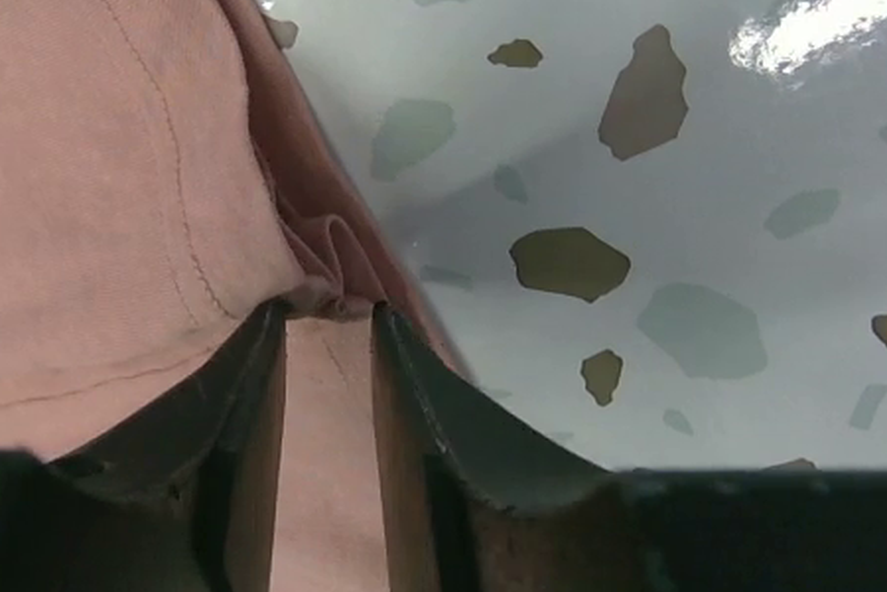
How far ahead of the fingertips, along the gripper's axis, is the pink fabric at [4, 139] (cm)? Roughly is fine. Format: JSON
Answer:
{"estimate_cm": 4}
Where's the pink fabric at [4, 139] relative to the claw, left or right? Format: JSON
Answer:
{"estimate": "left"}
